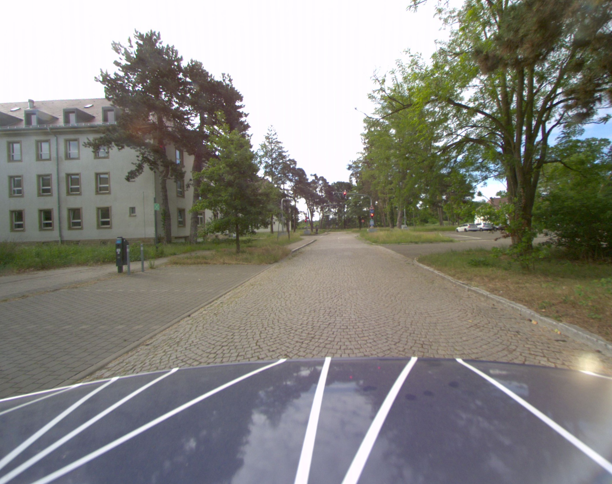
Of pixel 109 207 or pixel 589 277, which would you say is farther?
pixel 109 207

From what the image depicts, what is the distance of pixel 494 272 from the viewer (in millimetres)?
7059

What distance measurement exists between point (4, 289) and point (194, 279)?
5.21 m

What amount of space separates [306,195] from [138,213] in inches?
1488

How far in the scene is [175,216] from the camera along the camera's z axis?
29.4 meters

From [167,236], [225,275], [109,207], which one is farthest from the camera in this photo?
[109,207]

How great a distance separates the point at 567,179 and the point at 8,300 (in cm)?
1877

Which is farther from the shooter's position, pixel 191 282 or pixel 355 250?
pixel 355 250

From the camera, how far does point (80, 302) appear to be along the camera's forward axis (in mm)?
7150

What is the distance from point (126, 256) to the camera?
9.99m

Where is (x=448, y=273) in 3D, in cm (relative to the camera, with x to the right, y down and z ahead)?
(449, 96, 760)

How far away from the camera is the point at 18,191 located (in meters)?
29.1

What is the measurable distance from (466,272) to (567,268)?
316cm

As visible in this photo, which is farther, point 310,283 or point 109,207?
point 109,207

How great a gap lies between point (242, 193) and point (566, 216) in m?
14.7

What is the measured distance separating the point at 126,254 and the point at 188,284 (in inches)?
119

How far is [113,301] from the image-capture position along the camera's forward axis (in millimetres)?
7092

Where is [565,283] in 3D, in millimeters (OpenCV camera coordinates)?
(6444, 1022, 5742)

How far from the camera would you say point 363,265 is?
10.8 meters

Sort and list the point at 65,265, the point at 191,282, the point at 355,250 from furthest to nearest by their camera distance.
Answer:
the point at 355,250 → the point at 65,265 → the point at 191,282

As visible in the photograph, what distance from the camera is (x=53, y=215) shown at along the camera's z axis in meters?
27.9

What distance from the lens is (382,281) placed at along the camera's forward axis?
7651 millimetres

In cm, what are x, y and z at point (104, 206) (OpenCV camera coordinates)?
(-1966, -357, 2710)
